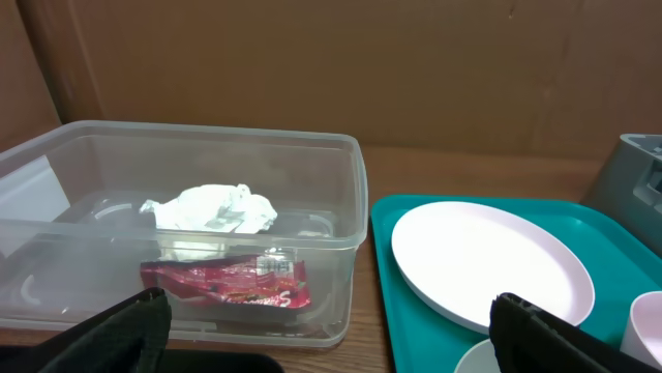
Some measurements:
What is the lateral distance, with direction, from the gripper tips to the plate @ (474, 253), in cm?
right by 15.3 centimetres
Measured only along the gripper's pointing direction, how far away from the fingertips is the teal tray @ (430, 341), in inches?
4.7 inches
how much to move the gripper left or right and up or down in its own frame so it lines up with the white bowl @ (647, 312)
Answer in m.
right by 0.245 metres / down by 0.128 metres
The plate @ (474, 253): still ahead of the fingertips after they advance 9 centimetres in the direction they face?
yes
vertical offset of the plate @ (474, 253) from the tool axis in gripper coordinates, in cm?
down by 15.0 centimetres
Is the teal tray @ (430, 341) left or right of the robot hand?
right
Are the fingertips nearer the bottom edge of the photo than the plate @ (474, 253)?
yes
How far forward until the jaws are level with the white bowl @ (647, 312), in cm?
12.0 centimetres
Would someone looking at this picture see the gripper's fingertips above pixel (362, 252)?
no
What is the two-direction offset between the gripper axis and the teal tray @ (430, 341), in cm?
right by 8.0 centimetres / down by 15.9 centimetres
